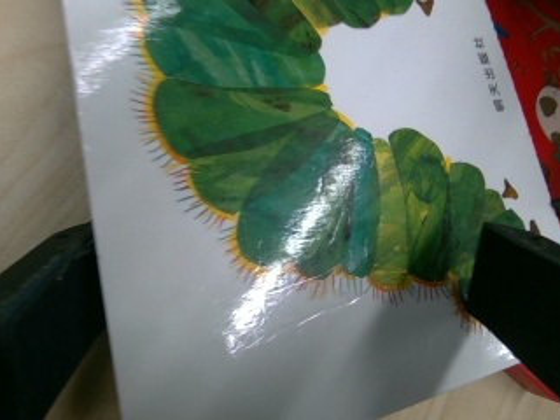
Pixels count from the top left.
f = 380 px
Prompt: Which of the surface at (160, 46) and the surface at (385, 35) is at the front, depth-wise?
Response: the surface at (160, 46)

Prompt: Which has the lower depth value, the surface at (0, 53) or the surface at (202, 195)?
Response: the surface at (202, 195)

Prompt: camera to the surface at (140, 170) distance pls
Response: 73 mm

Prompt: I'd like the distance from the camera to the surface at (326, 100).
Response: 89 mm

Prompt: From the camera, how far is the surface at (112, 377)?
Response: 81 mm

